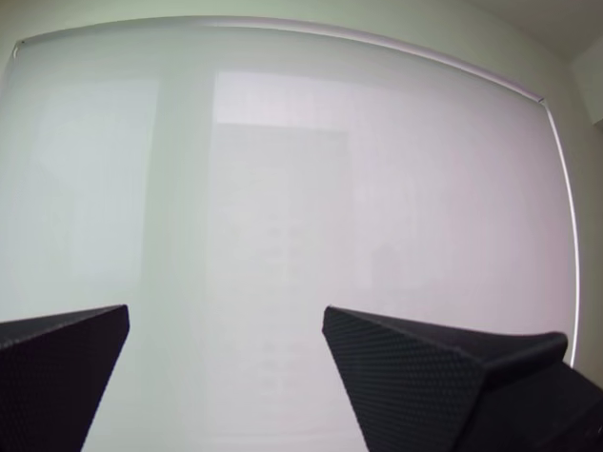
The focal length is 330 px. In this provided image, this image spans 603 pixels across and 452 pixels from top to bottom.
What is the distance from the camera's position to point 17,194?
53.2cm

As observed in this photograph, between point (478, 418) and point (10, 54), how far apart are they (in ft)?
3.75

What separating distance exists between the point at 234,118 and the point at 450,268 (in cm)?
60.2

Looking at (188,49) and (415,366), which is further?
(188,49)

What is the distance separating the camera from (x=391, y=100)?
784 millimetres

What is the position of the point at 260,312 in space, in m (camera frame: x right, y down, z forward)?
(-0.075, 0.166, 0.612)

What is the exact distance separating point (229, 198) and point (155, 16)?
1.833ft

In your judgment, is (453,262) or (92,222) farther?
(453,262)

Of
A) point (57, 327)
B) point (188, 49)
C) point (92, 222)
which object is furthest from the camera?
point (188, 49)

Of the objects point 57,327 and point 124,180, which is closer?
point 57,327

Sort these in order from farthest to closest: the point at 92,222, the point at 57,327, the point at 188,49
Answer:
the point at 188,49
the point at 92,222
the point at 57,327

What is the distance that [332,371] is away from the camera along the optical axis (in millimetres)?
622

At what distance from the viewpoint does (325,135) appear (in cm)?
71.9

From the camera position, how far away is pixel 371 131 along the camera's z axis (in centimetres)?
74.9

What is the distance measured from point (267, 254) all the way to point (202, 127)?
0.989ft

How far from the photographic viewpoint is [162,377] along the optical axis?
543 mm

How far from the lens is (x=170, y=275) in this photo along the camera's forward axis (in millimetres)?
586

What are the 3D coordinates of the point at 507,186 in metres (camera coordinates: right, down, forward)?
(0.620, -0.112, 0.832)

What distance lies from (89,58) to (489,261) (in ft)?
3.79

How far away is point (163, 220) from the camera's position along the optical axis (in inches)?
23.74

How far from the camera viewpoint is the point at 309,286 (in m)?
0.64

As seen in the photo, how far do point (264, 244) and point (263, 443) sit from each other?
41.4 cm

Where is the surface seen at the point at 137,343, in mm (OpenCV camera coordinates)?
(-304, 228, 545)
